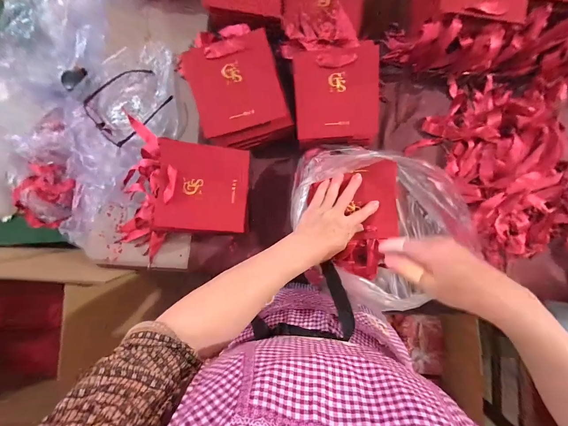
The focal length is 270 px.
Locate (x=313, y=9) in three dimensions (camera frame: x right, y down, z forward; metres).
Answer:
(0.054, -0.377, 0.490)

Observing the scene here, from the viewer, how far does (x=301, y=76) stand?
0.45 m

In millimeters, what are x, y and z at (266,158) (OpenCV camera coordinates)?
(-35, -108, 526)

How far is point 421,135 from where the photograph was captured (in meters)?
0.55

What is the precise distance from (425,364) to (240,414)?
111.2cm

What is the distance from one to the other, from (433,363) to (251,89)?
44.81 inches

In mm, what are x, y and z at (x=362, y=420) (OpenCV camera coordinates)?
(54, 144, 184)

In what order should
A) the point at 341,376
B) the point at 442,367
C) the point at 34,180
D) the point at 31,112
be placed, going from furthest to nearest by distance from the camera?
the point at 442,367
the point at 31,112
the point at 34,180
the point at 341,376

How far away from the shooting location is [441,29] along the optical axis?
455mm

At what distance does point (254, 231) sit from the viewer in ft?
1.75

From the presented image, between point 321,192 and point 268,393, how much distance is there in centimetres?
30.4

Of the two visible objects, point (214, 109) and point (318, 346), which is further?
point (214, 109)

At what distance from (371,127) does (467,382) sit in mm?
1027

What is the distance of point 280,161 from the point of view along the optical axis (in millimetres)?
530

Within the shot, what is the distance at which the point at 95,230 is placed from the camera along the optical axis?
523mm

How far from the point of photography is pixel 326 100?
45.3cm

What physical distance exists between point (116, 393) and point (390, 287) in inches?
16.30

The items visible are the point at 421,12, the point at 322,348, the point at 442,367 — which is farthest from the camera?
the point at 442,367

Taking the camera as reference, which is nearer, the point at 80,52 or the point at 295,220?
the point at 295,220

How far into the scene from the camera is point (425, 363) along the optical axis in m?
1.02

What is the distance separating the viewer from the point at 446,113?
1.761ft

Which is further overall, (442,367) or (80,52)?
(442,367)

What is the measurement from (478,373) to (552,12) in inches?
41.35
